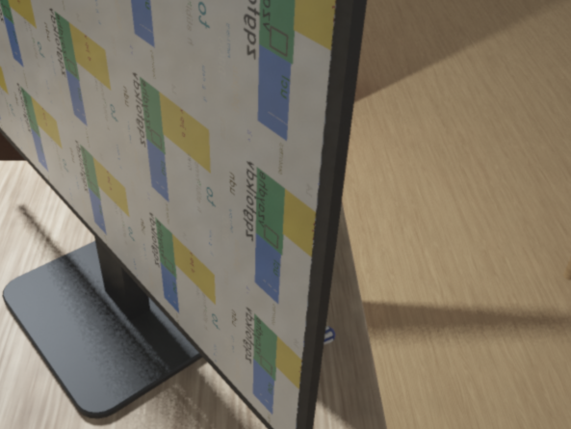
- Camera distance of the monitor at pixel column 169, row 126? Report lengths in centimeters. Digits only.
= 41.4
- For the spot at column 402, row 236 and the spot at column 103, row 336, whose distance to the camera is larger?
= spot at column 402, row 236
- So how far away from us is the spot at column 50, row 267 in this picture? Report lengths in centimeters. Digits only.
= 76.3
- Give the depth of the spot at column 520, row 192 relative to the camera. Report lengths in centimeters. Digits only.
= 191.1
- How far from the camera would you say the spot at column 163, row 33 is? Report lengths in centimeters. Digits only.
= 37.0
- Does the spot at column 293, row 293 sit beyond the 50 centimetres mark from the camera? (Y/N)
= N
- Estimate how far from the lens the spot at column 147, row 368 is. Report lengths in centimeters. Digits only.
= 66.5
